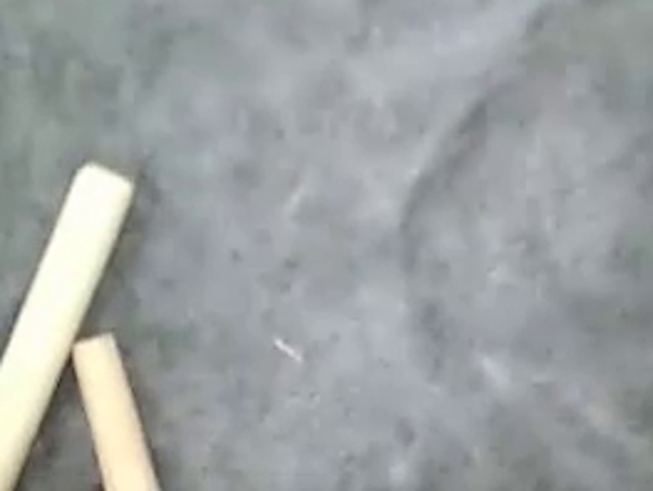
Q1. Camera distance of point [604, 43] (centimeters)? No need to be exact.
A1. 12 cm

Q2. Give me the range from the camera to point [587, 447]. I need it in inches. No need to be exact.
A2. 5 in

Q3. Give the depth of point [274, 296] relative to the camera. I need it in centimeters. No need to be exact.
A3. 12 cm

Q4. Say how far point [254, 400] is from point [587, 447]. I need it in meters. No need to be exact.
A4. 0.04 m

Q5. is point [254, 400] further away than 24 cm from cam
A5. no

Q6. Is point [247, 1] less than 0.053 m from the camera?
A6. no

